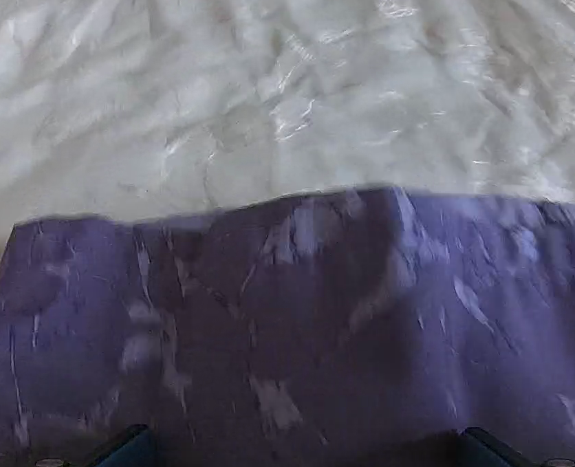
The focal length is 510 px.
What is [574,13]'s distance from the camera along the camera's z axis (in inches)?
15.76

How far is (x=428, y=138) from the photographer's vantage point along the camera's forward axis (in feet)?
0.81

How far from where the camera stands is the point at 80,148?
0.727 feet

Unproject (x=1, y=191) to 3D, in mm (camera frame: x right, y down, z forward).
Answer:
(-126, -23, 201)

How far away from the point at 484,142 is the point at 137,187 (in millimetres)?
172

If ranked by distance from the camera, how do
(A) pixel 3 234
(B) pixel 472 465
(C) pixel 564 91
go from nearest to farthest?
(B) pixel 472 465, (A) pixel 3 234, (C) pixel 564 91

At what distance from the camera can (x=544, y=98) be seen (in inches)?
11.48

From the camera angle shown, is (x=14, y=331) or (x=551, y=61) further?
(x=551, y=61)

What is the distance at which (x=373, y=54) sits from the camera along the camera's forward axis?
0.30 metres

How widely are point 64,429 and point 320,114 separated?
18.5 cm

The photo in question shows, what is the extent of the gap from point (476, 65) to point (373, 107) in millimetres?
100

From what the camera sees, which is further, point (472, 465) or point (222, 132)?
point (222, 132)

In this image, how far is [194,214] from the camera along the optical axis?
0.652 feet

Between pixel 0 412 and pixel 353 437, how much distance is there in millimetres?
106

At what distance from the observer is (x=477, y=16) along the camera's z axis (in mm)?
358

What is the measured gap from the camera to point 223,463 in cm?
13.0

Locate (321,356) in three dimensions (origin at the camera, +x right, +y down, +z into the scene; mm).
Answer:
(10, 37, 151)
